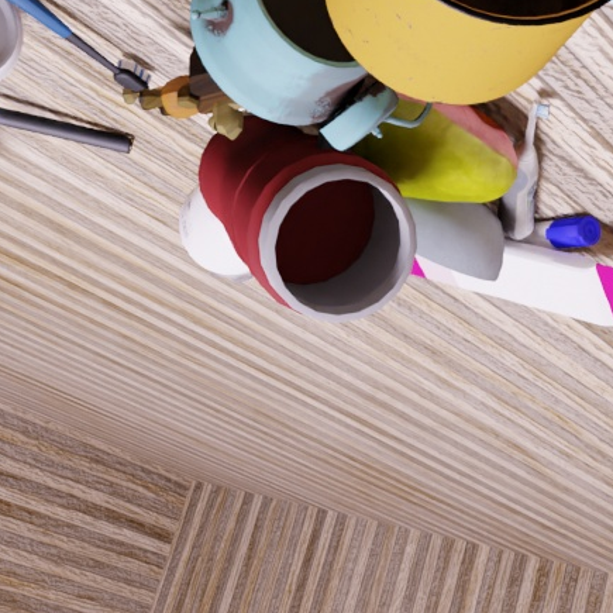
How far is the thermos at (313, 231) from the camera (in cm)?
71.3
